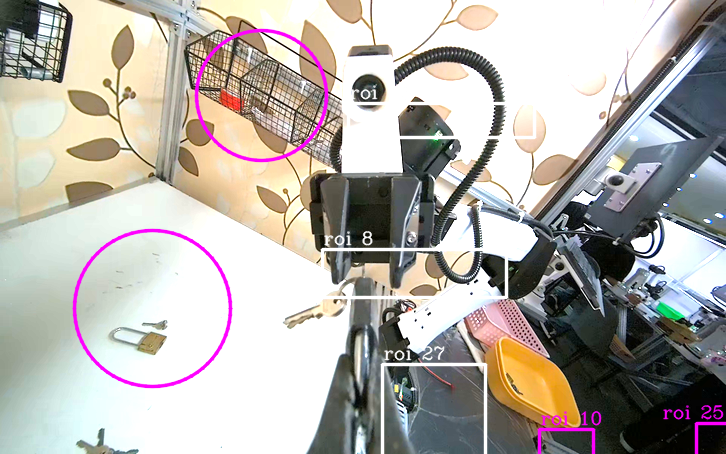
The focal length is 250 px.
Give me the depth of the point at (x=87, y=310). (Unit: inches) 16.6 inches
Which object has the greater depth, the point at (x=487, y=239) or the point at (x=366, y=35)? The point at (x=366, y=35)
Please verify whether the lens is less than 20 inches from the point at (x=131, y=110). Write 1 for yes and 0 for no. 0
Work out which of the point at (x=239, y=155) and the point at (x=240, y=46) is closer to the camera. The point at (x=240, y=46)
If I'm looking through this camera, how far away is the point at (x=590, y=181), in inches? 24.4 inches
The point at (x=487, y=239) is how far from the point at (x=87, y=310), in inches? 25.8 inches
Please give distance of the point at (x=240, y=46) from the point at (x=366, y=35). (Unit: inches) 12.1 inches
